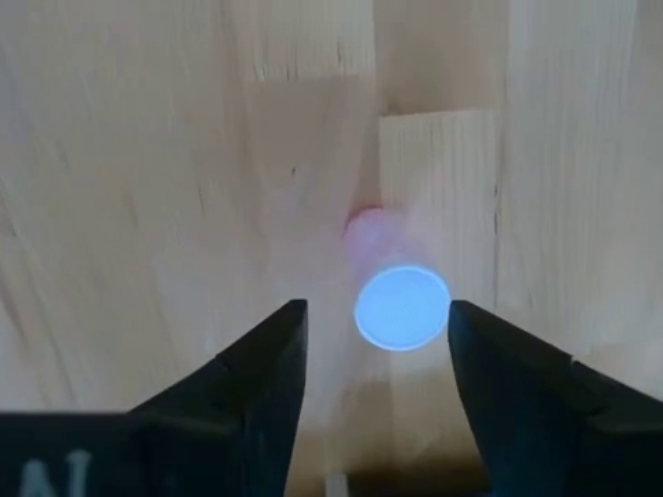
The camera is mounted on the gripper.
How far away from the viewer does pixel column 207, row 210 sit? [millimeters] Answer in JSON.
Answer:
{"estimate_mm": 171}
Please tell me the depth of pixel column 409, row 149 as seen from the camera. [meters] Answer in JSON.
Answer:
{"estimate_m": 0.167}
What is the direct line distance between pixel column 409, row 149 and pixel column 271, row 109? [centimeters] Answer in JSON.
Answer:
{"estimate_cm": 5.3}
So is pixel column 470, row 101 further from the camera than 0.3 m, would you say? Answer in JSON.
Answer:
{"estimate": false}
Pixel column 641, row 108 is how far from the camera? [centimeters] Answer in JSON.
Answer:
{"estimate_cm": 16.6}
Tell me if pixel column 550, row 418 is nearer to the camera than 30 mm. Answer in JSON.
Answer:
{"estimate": false}
